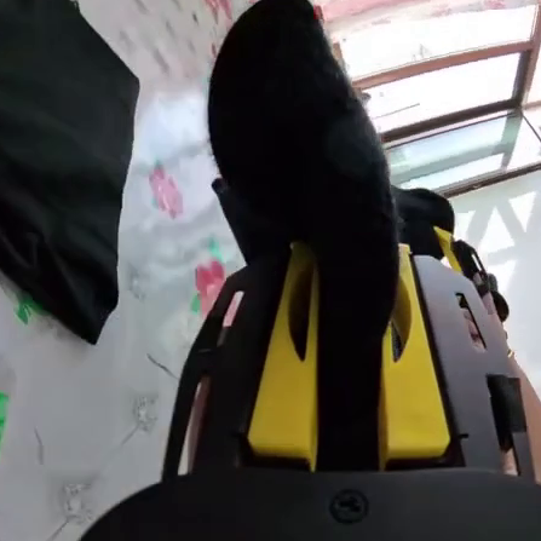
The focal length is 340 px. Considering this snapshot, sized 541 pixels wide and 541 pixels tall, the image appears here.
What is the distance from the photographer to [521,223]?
2.152m

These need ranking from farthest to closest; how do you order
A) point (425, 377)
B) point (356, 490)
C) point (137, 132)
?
point (137, 132) > point (425, 377) > point (356, 490)

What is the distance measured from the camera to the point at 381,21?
1313 millimetres

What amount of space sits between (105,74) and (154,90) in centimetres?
19.3

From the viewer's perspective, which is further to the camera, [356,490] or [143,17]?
[143,17]

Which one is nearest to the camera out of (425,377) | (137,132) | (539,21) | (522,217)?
(425,377)

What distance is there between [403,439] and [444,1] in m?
1.923

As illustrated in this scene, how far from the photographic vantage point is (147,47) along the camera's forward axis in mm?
508

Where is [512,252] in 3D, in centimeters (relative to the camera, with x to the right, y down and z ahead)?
(181.6, -11.3, 211.8)

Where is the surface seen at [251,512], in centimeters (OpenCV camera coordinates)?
(-0.5, 4.0, 5.0)

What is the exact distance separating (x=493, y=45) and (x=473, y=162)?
3.714ft

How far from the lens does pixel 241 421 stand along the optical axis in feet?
0.230

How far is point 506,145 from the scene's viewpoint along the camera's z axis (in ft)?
7.642

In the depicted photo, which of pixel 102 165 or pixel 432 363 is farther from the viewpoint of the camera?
pixel 102 165

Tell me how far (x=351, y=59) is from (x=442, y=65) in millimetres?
656

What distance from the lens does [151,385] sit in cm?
34.6

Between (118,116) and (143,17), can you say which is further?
(143,17)

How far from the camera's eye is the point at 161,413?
0.342m

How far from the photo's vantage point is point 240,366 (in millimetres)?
81

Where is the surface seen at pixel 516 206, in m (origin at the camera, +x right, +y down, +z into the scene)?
(1.958, -0.504, 2.204)

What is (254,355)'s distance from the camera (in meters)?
0.082

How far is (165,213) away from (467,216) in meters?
2.563

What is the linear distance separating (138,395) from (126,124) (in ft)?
0.980
